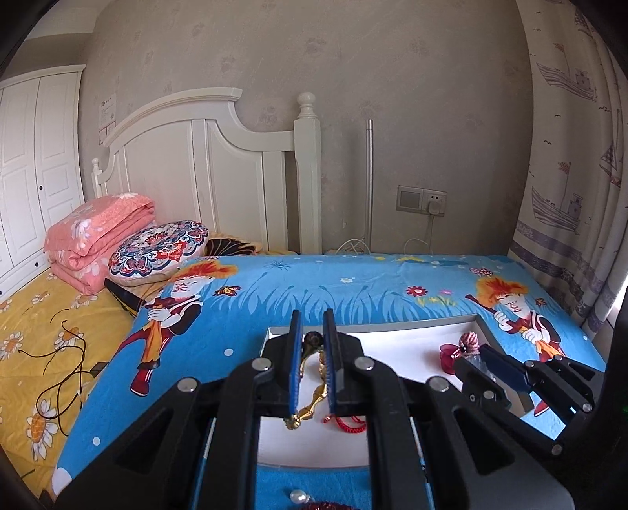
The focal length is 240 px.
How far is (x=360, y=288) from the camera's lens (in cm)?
40.8

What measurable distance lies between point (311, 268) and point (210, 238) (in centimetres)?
57.9

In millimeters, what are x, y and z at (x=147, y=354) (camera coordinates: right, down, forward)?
(-232, 135, 262)

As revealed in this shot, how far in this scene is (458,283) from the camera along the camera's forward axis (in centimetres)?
40.6

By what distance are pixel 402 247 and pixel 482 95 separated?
643 mm

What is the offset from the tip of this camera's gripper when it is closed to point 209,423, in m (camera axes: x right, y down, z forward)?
(-0.031, 0.015, -0.074)

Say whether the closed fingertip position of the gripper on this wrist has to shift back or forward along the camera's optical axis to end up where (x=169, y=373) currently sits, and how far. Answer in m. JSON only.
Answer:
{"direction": "forward", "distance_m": 0.111}

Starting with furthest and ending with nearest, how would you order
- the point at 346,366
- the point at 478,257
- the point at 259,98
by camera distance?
1. the point at 259,98
2. the point at 478,257
3. the point at 346,366

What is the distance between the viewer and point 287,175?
2.604ft

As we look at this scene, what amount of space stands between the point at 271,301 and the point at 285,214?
0.519 metres

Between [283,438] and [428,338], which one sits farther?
[428,338]

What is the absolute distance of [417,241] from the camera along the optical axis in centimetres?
80.5

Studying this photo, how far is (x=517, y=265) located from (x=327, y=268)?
1.624 feet

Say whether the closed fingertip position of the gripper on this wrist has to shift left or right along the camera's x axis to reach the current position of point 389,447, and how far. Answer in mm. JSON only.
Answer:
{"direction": "right", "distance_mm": 17}

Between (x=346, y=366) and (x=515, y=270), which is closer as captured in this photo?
(x=346, y=366)

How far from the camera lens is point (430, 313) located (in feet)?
1.106

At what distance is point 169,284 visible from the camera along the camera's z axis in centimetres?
41.4

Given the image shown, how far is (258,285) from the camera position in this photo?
413mm

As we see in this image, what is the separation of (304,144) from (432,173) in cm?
42.5

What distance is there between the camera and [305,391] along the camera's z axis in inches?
9.03

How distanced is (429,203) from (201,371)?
31.12 inches

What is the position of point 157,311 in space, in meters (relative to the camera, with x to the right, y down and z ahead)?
(-0.260, 0.089, 0.340)

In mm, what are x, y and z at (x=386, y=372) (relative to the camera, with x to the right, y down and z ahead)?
(23, 36, 68)

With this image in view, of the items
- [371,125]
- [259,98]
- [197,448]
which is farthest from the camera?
[259,98]

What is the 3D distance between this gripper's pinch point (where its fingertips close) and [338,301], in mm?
253

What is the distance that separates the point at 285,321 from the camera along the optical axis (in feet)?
1.105

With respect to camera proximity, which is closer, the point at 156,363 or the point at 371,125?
the point at 156,363
